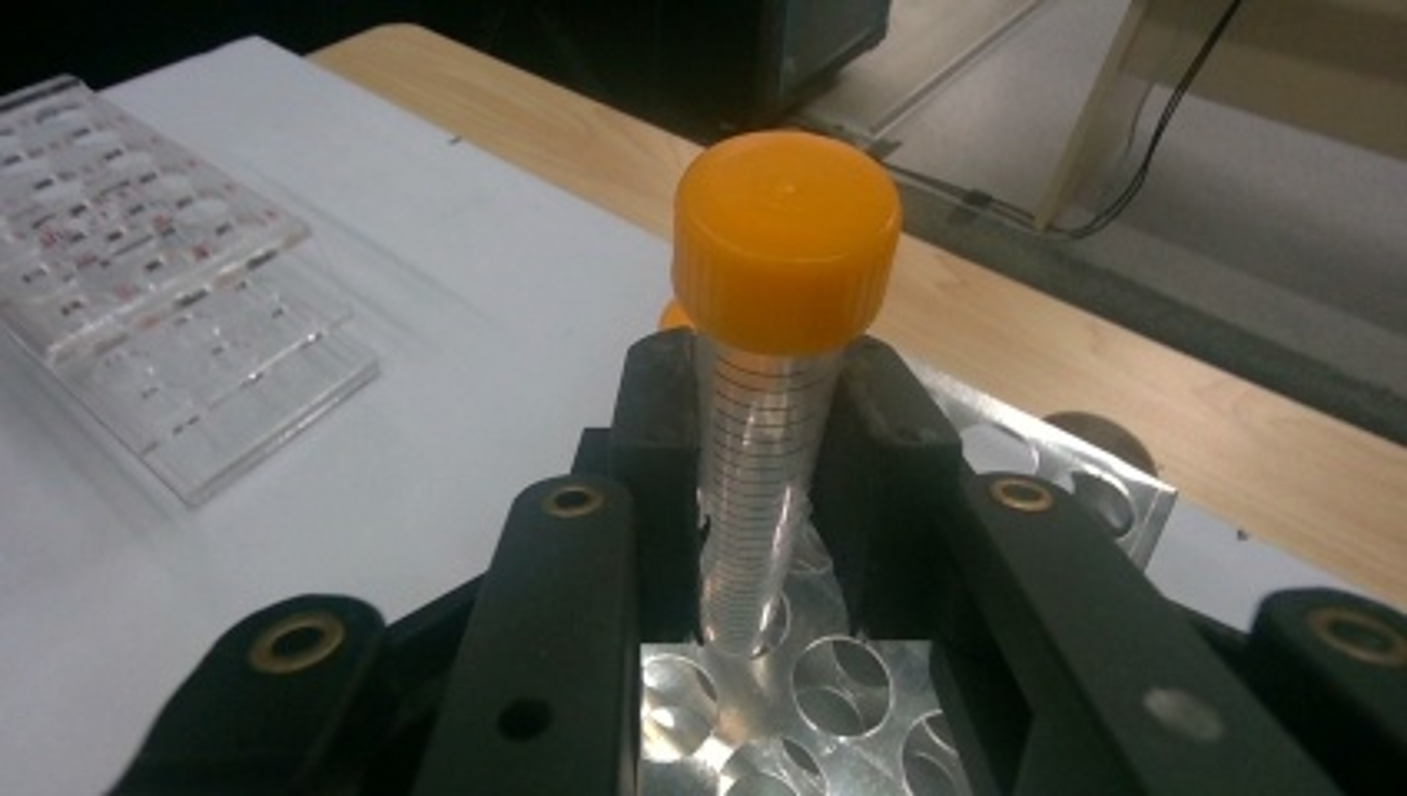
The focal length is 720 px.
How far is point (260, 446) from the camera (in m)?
0.256
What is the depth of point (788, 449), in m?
0.086
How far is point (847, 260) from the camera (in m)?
0.062
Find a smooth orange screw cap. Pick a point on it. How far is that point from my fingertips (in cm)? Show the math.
Where the fingertips would meet: at (759, 439), depth ≈ 11.2 cm
Smooth orange screw cap: at (784, 197), depth ≈ 6.4 cm
Forward = object depth − fingertip depth = 6.4 − 11.2 = -4.8 cm
Right of the fingertips ≈ -0.2 cm
Down from the fingertips ≈ -2.4 cm
Total distance = √(forward² + right² + down²) = √((-4.8)² + (-0.2)² + (-2.4)²) = 5.4 cm
